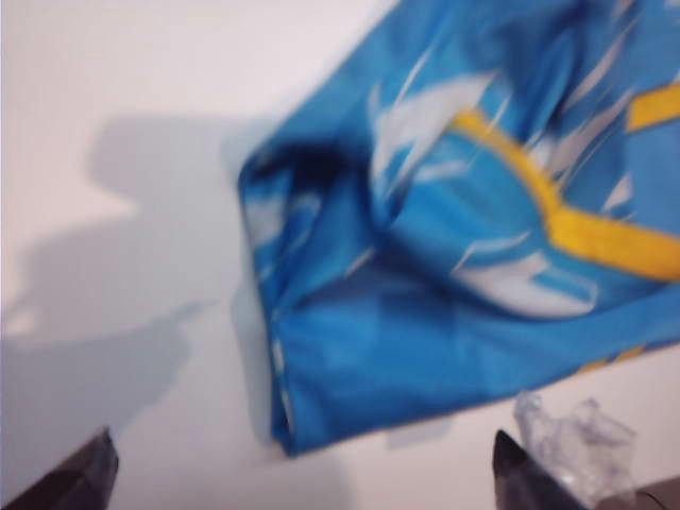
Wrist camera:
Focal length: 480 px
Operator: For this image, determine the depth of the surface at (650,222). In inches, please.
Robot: 10.4 inches or so.
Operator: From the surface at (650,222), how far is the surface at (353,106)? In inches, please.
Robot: 7.1 inches
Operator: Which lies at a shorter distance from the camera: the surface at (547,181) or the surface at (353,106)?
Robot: It's the surface at (353,106).
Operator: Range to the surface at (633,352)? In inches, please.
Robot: Depth: 10.5 inches.
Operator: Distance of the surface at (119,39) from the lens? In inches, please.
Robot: 7.0 inches from the camera.
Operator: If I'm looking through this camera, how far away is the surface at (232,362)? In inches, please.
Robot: Its depth is about 7.5 inches.
